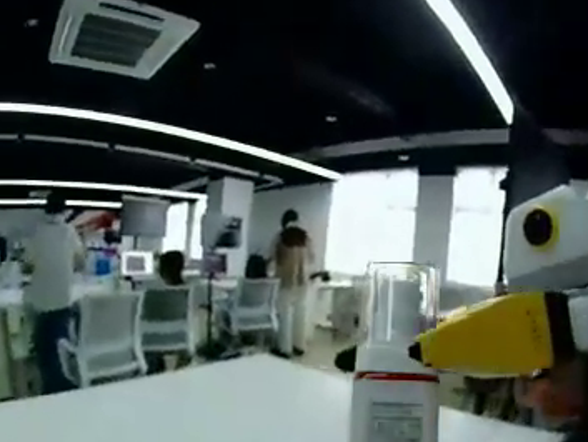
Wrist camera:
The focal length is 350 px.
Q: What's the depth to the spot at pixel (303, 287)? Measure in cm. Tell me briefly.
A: The depth of the spot at pixel (303, 287) is 382 cm.
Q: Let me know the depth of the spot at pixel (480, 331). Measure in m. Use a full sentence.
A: The z-distance from the camera to the spot at pixel (480, 331) is 0.08 m.
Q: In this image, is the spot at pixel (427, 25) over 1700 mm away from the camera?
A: yes
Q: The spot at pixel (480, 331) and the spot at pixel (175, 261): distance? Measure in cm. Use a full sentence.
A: A string stretched from the spot at pixel (480, 331) to the spot at pixel (175, 261) would measure 265 cm.
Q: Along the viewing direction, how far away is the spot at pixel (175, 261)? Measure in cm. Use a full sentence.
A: In camera coordinates, the spot at pixel (175, 261) has a depth of 254 cm.
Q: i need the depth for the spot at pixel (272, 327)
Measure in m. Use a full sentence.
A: The spot at pixel (272, 327) appears at a camera distance of 3.53 m.
